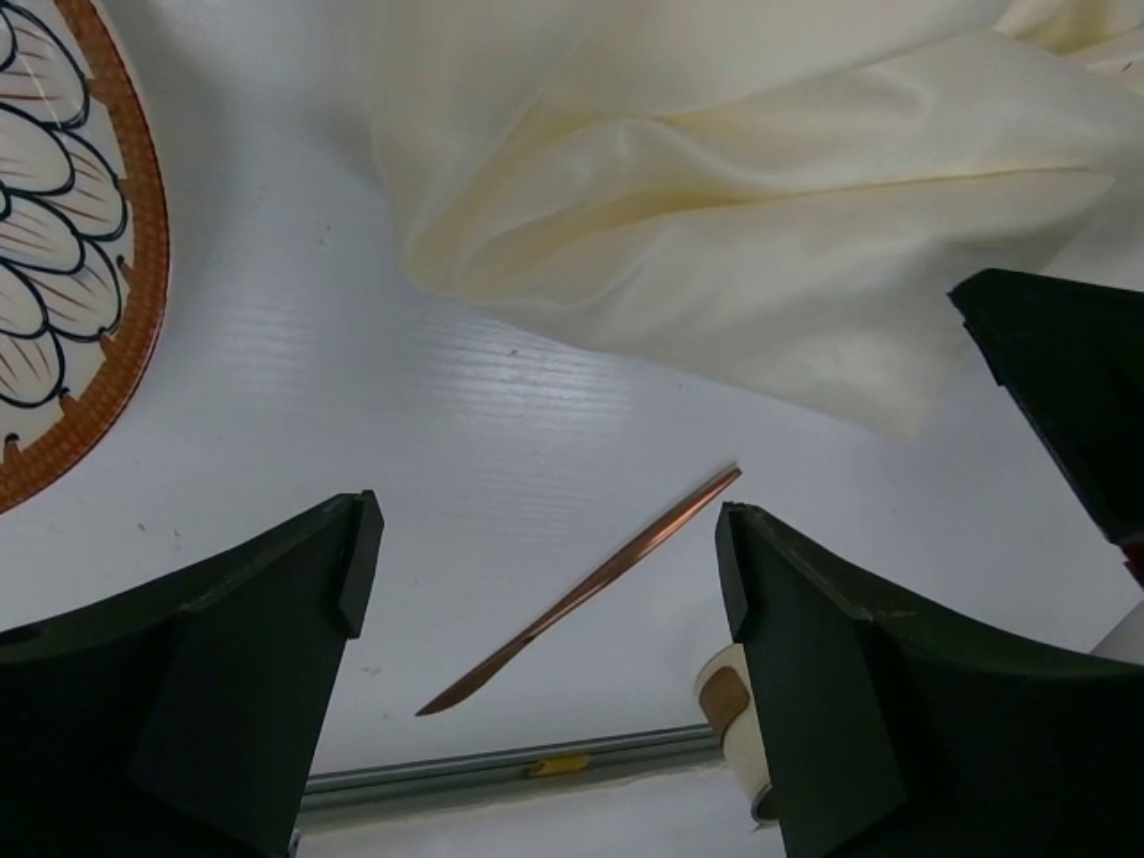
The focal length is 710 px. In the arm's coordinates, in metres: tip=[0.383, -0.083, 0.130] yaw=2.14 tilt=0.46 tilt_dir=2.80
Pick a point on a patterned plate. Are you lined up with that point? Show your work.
Patterned plate: pixel (84, 254)
Spot straight below the gripper: (432, 303)
Gap right in the image ≈ -0.089 m
Gap up in the image ≈ 0.036 m
Image right, in the arm's axes = (cos(yaw), sin(yaw)) = (cos(2.14), sin(2.14)) = (-0.539, 0.842)
Image up, in the arm's axes = (-sin(yaw), cos(yaw)) = (-0.842, -0.539)
Move = gap right · image right + gap up · image up = -0.089 · (-0.539, 0.842) + 0.036 · (-0.842, -0.539) = (0.018, -0.094) m
Target = tip + move = (0.383, -0.083) + (0.018, -0.094) = (0.401, -0.177) m
Distance to move = √(0.018² + (-0.094)²) = 0.096 m
Lined up (within 0.02 m)? 0.096 ≥ 0.02, so no
